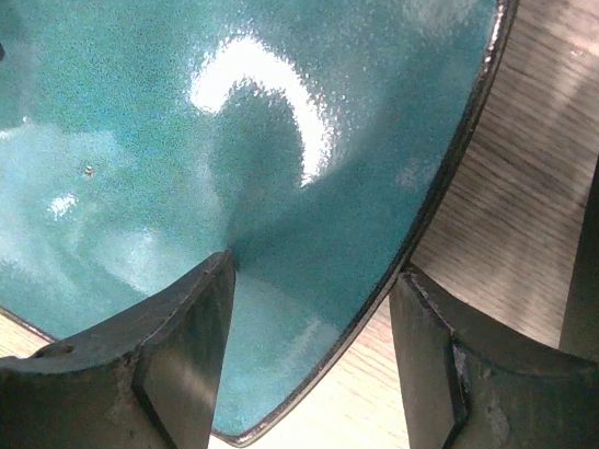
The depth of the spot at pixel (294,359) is 17.2 centimeters.
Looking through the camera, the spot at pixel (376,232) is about 14.0 centimeters away.
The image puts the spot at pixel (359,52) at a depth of 11.9 centimeters.
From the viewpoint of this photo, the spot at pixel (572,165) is 12.2 centimeters away.
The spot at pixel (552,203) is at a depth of 12.8 centimeters.
